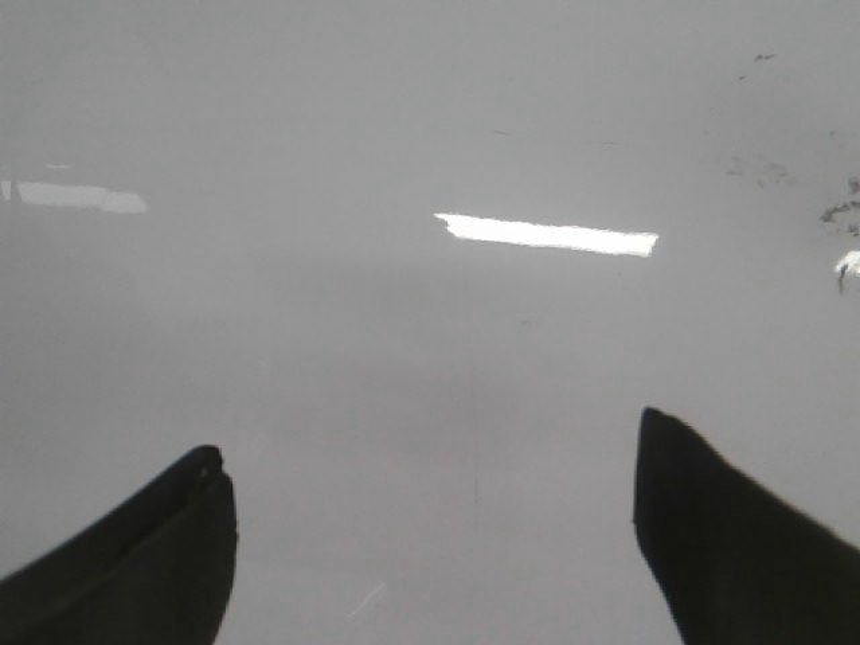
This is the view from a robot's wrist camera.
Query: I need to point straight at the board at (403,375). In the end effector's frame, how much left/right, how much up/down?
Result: Left by 1.6 cm; down by 8.9 cm.
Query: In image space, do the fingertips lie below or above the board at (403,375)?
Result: Below.
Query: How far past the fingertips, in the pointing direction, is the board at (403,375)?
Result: Approximately 22.3 cm.
